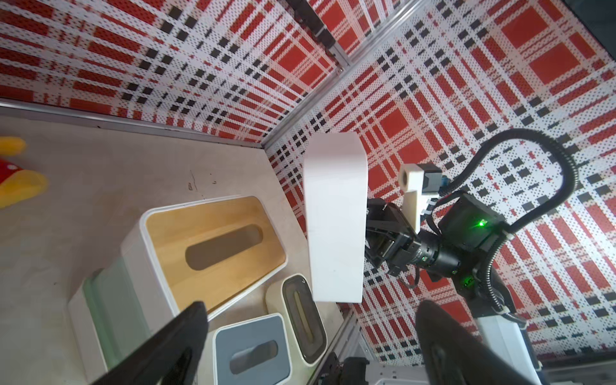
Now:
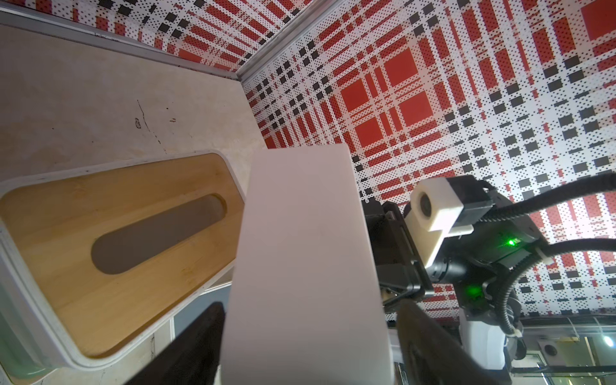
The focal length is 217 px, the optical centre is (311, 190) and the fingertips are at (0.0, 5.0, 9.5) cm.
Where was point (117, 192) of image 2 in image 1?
[198, 219]
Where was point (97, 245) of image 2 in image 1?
[187, 251]
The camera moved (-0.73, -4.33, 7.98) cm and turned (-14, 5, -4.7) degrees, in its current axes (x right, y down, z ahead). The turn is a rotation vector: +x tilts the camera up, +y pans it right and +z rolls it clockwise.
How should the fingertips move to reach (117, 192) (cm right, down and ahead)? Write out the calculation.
Match in image 1: (198, 219)
Lens distortion: small
With the camera's turn undone = (198, 219) rotated by (14, -5, 4.7) degrees = (172, 155)
Shift in x = 172 - 117 = 55 px
Pixels from centre = 172 - 311 = -139 px
Depth = (focal length * move right - pixels from centre * move ahead) / shift = (217 * (-0.73) - (-139) * 7.98) / 55 = (-158.41 - (-1109.22)) / 55 = 950.81 / 55 = 17.3 cm
Right of the camera = (x - centre x) * depth / focal length = (117 - 311) * 17.3 / 217 = -15.5 cm
Down from the camera = (y - centre y) * depth / focal length = (192 - 190) * 17.3 / 217 = 0.2 cm
From the fingertips = (right, down, depth) - fingertips = (-15.5, 0.2, 17.3) - (0.0, 5.0, 9.5) = (-15.5, -4.8, 7.8) cm
Between the fingers? no
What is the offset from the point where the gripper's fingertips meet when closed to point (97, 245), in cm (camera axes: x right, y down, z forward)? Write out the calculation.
Match in image 1: (187, 251)
Lens distortion: small
With the camera's turn undone = (187, 251) rotated by (14, -5, 4.7) degrees = (163, 187)
Shift in x = 163 - 97 = 66 px
Pixels from centre = 163 - 311 = -148 px
Depth = (focal length * move right - pixels from centre * move ahead) / shift = (217 * (-0.73) - (-148) * 7.98) / 66 = (-158.41 - (-1181.04)) / 66 = 1022.63 / 66 = 15.5 cm
Right of the camera: about -15.4 cm
Down from the camera: about 3.7 cm
From the fingertips = (right, down, depth) - fingertips = (-15.4, 3.7, 15.5) - (0.0, 5.0, 9.5) = (-15.4, -1.3, 6.0) cm
Between the fingers? no
